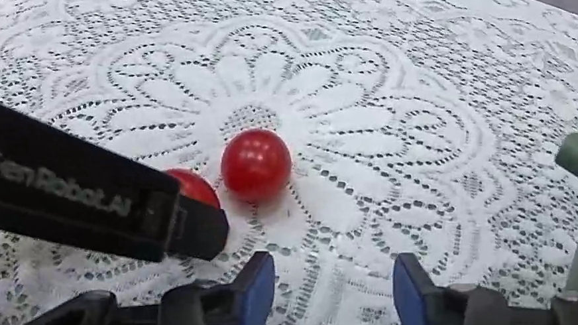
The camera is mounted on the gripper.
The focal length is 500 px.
Planning a pinch grasp on the tomato near x=257, y=164: how wide is it? Round it.
About 0.03 m.
distance camera the tomato near x=257, y=164
Round it.
About 0.20 m.
